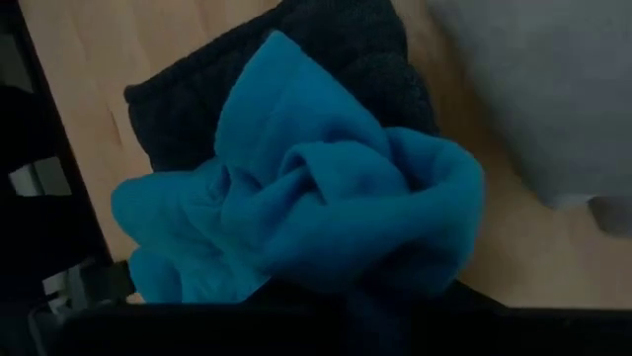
[request] How far does pixel [304, 253] lie from the point of view of this shot? Say it as you would aloud.
[reply] seventy-three millimetres
[request] How far does pixel [132, 286] lie from the point of view of this shot? Say it as you would aloud.
[reply] two hundred thirty-nine millimetres
[request] How far does pixel [375, 311] lie from the point of view of this shot? Say it as you would aloud.
[reply] seventy-five millimetres
[request] How far does pixel [318, 78] lie from the point of view of this shot? Say it as you would aloud.
[reply] eighty-six millimetres
[request] How far does pixel [108, 121] lie from the point of view of this shot? Say it as you would aloud.
[reply] two hundred twenty millimetres
[request] How far does pixel [36, 15] lie from the point of view of this shot? Say it as you would aloud.
[reply] two hundred twenty-six millimetres
[request] Please tell me the depth of pixel [401, 47] as seen from the camera. Say it as you would aloud.
[reply] one hundred three millimetres
